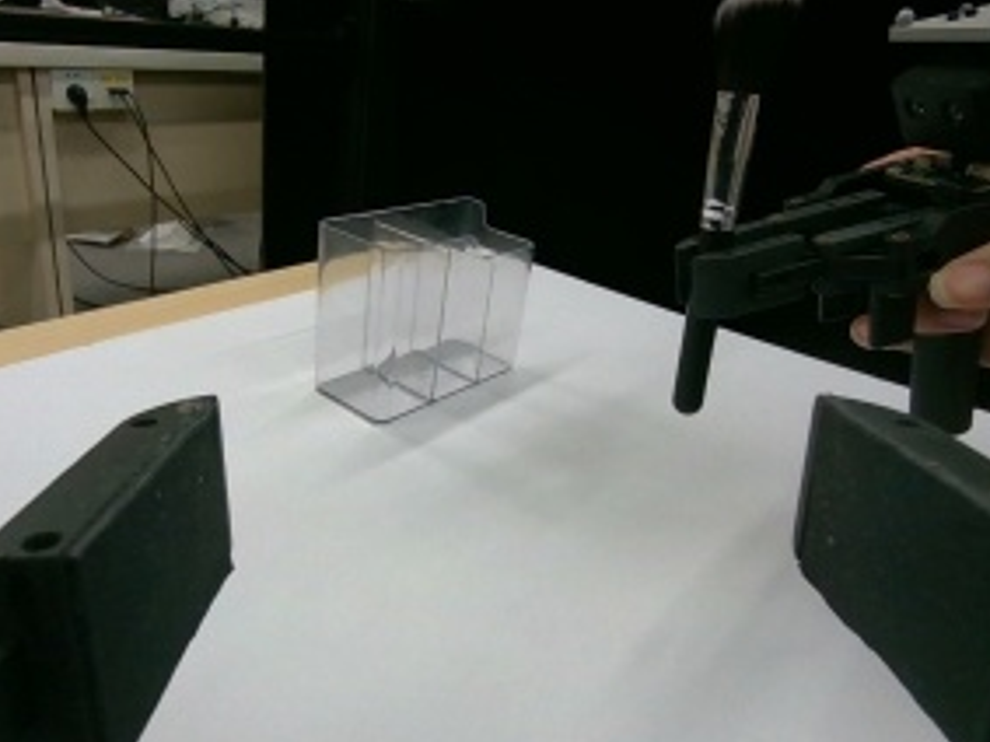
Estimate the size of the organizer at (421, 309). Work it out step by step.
Real span ≈ 12.4 cm
Edges: (423, 204), (423, 407)
Span in the image = 407 - 204 = 203 px
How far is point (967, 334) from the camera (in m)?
0.298
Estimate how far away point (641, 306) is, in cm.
67.9
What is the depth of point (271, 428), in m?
0.414
